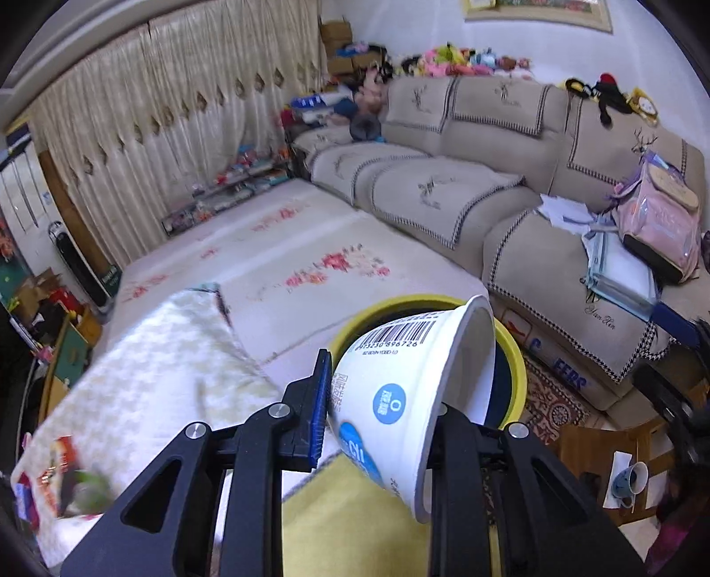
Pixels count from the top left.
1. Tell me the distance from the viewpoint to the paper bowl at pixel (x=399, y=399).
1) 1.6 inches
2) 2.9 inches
2) 2.9 inches
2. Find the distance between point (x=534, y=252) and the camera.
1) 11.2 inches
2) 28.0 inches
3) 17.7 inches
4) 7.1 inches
2) 28.0 inches
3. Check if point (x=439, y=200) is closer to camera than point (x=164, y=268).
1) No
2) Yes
2) Yes
